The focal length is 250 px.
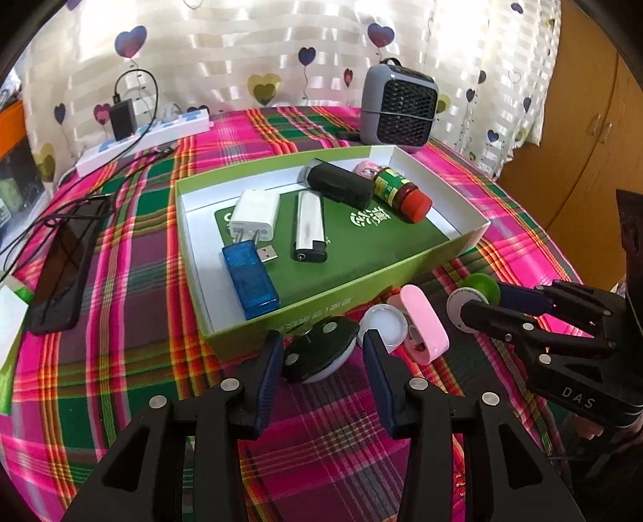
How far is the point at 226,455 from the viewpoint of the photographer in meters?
0.047

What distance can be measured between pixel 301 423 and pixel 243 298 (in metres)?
0.075

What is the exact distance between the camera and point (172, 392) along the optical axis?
0.354ft

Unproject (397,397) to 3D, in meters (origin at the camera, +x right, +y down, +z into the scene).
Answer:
(0.025, 0.041, 0.072)

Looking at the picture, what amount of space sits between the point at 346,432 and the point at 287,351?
0.054 meters

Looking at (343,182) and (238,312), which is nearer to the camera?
(238,312)

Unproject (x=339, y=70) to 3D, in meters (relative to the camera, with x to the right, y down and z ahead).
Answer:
(0.040, -0.439, 0.403)

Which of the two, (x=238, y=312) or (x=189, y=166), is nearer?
(x=238, y=312)

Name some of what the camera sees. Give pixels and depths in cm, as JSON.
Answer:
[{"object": "silver lighter", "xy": [309, 227], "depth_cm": 18.1}, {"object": "shallow green box", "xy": [321, 297], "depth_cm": 11.9}, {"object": "green label", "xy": [398, 195], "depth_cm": 20.6}, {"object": "white power strip", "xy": [148, 139], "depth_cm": 27.8}, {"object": "pink oblong case", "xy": [426, 323], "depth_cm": 12.9}, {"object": "white plug adapter", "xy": [255, 215], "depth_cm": 17.0}]

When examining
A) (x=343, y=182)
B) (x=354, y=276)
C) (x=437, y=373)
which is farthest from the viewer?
(x=343, y=182)

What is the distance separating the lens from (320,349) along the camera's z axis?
11.2 centimetres

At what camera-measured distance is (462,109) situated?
0.527m

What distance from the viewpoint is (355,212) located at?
0.216 meters

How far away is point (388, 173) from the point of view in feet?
0.698

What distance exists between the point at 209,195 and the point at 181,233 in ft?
0.243

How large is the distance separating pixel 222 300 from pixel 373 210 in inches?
6.04

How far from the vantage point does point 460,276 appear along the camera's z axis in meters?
0.186

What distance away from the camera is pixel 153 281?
0.488 feet
